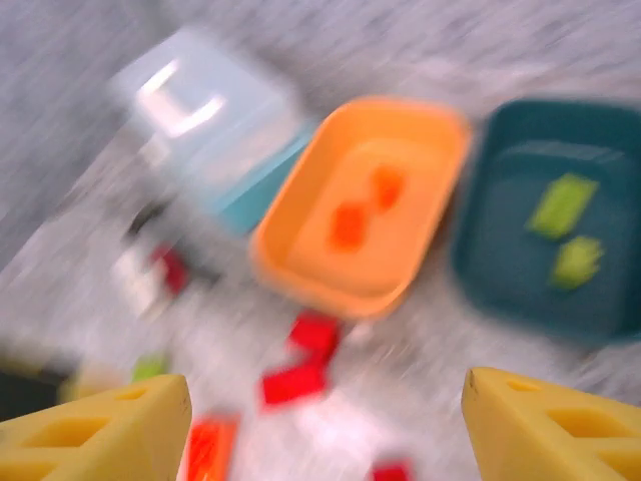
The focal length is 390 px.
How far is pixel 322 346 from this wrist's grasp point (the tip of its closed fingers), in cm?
27.1

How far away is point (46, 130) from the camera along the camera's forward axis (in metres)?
0.619

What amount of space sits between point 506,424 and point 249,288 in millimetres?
389

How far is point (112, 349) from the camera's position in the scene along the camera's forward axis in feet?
1.468

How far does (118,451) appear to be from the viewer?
2.50 inches

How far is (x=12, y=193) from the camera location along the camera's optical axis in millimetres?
598

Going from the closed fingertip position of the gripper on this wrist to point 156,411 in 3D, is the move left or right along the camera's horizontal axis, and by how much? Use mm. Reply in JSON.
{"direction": "left", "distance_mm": 34}

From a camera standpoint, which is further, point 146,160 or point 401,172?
point 146,160

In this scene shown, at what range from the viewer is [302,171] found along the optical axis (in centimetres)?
43.3

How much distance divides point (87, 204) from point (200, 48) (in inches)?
11.53

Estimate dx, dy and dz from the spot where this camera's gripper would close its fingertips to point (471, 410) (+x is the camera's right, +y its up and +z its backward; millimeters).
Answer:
(33, -4, 4)

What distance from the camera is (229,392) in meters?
0.389

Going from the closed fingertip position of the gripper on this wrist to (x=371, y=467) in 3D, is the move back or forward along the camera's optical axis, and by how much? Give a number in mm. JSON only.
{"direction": "forward", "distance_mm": 234}

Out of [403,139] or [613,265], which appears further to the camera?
[403,139]

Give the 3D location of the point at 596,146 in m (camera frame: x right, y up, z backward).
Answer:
(0.288, 0.099, -0.406)

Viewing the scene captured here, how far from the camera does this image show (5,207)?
59.5 centimetres

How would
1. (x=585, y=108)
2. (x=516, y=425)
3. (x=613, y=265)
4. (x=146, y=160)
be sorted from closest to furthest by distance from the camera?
(x=516, y=425)
(x=613, y=265)
(x=585, y=108)
(x=146, y=160)

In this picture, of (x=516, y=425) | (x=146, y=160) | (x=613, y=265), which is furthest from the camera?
(x=146, y=160)

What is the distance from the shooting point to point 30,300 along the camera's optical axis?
51.8 centimetres

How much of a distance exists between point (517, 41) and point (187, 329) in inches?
21.56

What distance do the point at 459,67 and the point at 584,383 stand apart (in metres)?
0.420

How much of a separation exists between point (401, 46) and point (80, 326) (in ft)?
1.919

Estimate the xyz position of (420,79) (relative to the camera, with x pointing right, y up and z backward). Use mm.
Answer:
(137, 226, -544)

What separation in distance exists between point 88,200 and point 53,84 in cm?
20.0

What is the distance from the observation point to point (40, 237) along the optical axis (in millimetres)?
575

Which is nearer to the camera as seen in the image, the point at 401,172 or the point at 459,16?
the point at 401,172

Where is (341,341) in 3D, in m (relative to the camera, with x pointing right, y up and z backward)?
(0.019, -0.099, -0.387)
